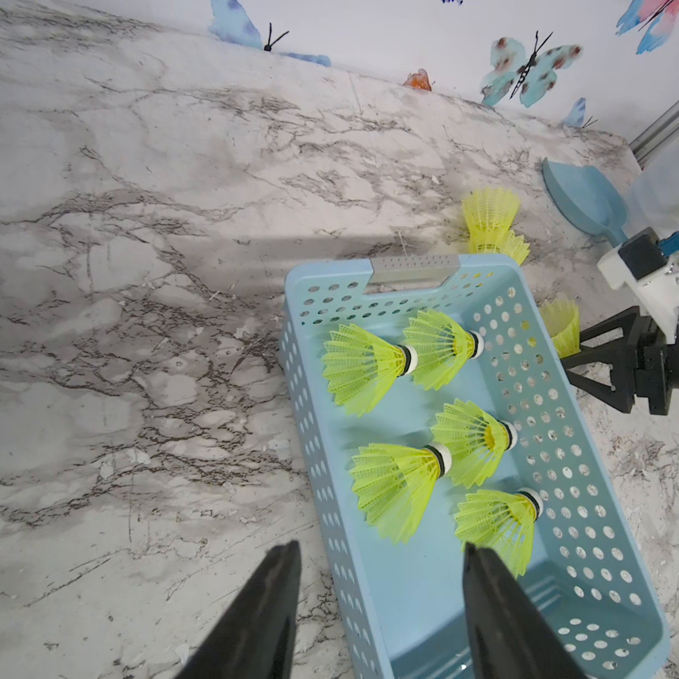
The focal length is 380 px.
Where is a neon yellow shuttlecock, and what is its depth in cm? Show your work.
Location: (394, 472)
Endpoints: (353, 458), (429, 500)
Span in pixels = √((429 - 353)² + (500 - 458)²) = 87 px
Actual span ≈ 6.0 cm
Depth = focal length × actual span / span in pixels = 380 × 6.0 / 87 = 26.2 cm
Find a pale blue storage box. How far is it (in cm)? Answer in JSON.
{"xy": [586, 583], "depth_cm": 30.1}
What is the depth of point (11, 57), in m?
0.297
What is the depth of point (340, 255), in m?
0.363
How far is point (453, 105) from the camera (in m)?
0.529
